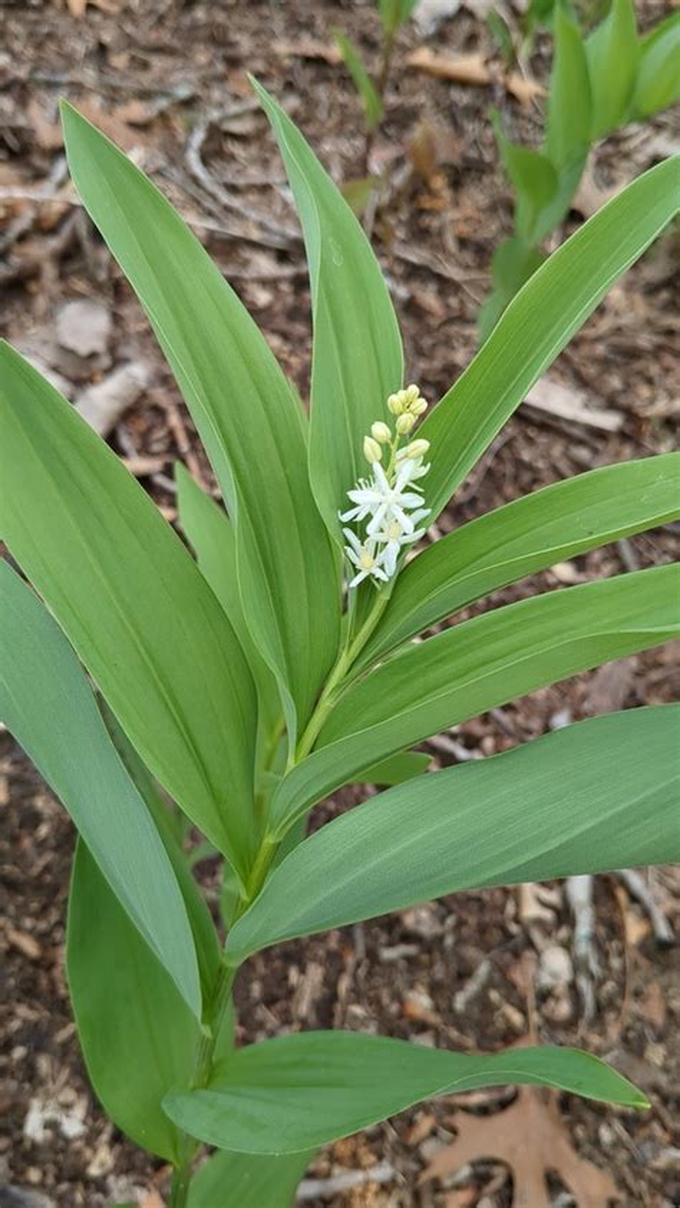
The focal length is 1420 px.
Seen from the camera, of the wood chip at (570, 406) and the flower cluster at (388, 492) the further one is the wood chip.
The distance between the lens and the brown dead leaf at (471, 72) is 57.3 cm.
